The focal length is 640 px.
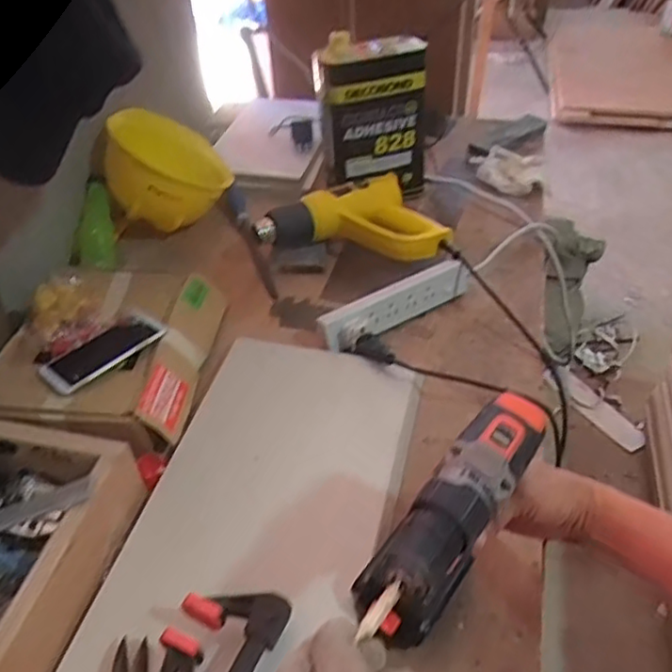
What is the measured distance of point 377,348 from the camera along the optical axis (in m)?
0.833

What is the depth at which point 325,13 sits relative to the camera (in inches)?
53.60

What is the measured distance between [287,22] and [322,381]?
3.244 feet

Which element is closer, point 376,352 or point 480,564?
point 480,564

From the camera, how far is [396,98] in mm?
1019

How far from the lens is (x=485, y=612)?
599mm

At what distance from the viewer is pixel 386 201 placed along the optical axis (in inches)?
37.84

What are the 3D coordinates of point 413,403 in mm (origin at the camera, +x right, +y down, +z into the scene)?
(96, 83, 793)

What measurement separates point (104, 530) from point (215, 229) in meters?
0.580

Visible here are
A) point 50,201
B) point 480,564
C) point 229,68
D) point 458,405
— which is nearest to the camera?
point 480,564

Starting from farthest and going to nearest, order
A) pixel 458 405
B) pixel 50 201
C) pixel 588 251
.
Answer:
pixel 588 251 > pixel 50 201 > pixel 458 405

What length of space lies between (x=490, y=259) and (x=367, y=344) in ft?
0.913

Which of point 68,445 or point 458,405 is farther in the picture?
point 458,405

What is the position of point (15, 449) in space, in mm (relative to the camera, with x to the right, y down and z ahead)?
(-337, 119, 674)

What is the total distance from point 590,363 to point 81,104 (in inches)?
63.01

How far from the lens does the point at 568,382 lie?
1.814 metres

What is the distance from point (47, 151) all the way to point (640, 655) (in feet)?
4.354

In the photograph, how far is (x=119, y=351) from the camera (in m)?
0.770

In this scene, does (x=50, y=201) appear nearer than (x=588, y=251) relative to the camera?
Yes

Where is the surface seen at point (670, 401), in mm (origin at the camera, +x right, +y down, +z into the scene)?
(738, 144, 1416)

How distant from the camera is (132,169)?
37.80 inches

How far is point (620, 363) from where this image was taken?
6.049ft

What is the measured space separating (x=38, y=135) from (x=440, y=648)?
623 millimetres
